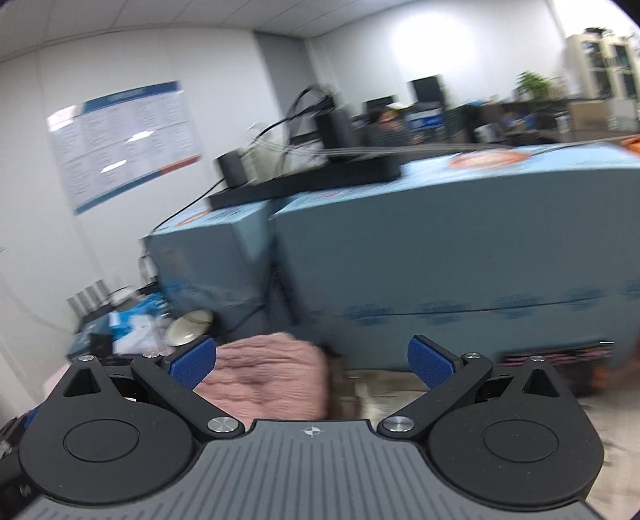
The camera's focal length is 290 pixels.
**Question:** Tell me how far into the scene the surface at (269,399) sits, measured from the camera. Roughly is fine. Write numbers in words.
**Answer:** twenty-nine centimetres

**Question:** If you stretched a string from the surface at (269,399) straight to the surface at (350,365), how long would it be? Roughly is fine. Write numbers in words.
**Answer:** fourteen centimetres

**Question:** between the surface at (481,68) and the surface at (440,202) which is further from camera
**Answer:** the surface at (481,68)

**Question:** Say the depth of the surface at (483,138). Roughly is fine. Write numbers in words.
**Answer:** two hundred thirty-three centimetres

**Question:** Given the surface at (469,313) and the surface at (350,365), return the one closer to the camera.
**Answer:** the surface at (469,313)

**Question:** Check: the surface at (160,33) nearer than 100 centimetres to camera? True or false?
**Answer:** false

